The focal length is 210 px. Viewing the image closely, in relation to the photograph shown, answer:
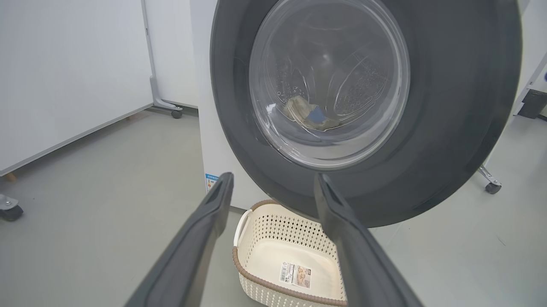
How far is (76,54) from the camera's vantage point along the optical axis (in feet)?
2.77

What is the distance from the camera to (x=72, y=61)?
83.7 cm

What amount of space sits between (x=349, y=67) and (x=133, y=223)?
74.3 cm

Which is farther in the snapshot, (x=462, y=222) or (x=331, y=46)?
(x=462, y=222)

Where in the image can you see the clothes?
[310, 116]

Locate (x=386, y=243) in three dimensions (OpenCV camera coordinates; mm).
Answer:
(330, 279, 602)

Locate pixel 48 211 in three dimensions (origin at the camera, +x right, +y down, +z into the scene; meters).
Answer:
(-0.729, 0.203, 0.633)

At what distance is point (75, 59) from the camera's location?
848 mm

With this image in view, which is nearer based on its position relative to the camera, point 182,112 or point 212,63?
point 212,63

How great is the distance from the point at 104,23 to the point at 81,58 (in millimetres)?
211

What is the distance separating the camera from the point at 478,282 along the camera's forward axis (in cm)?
55.5

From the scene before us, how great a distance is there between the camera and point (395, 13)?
342mm

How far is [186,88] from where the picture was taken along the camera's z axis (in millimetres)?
1356

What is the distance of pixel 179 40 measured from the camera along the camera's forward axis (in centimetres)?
119.5

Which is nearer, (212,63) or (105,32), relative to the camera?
(212,63)

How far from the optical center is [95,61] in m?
0.93

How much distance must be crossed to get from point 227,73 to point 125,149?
79.5 centimetres

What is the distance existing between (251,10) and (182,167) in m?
0.70
